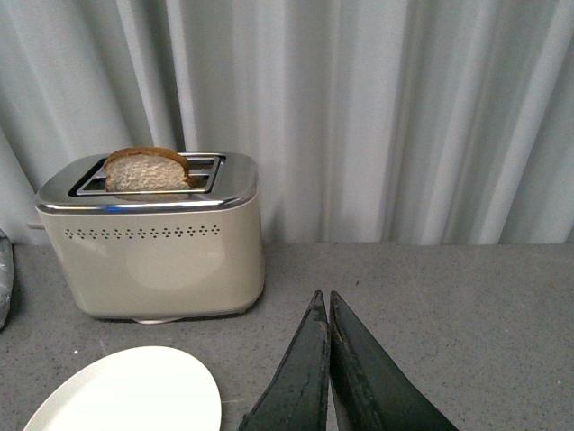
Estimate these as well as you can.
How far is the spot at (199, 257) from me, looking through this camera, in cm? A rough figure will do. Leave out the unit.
41
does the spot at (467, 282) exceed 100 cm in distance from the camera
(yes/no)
No
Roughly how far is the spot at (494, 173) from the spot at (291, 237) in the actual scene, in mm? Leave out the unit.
354
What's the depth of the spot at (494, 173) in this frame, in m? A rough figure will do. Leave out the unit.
0.58
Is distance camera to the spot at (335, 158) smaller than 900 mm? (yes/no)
Yes
